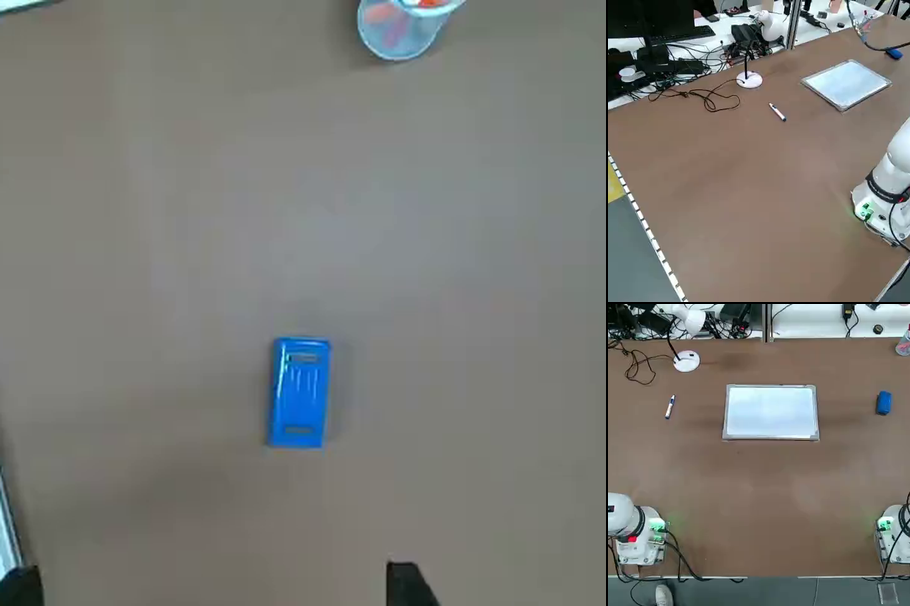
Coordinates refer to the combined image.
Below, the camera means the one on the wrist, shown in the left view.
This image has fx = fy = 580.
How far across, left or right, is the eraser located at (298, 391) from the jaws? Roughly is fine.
Should be 5 centimeters right.

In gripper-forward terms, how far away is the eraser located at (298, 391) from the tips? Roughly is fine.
41 centimeters.

